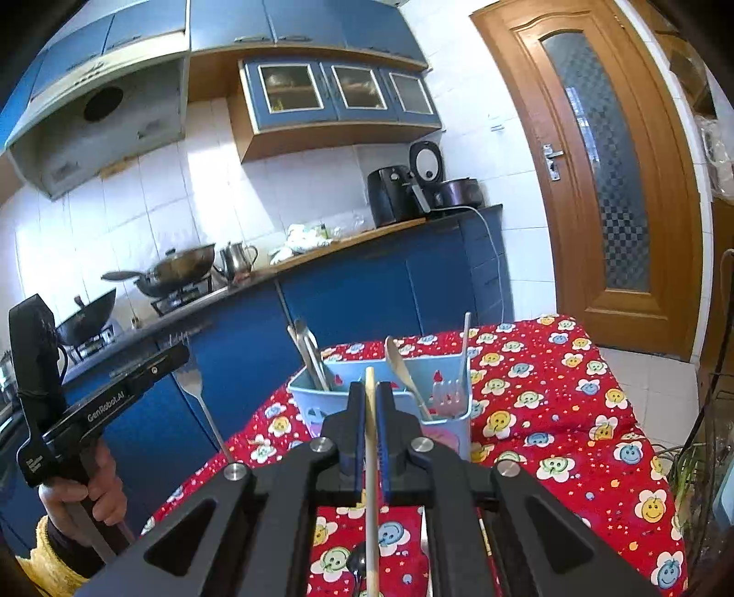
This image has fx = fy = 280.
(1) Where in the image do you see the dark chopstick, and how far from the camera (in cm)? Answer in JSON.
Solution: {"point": null, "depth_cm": null}
(2) From the camera's viewpoint, is the spot at column 260, row 498 closer in than the spot at column 398, row 363? Answer in JSON.
Solution: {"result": true}
(3) I want to know how far the spot at column 167, row 388 is from the camera. I need it in cm. Answer in JSON.
Solution: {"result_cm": 60.0}
(4) Is the spot at column 503, row 376 or is the chopstick the farther one from the camera? Answer in JSON.
Solution: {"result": "spot at column 503, row 376"}
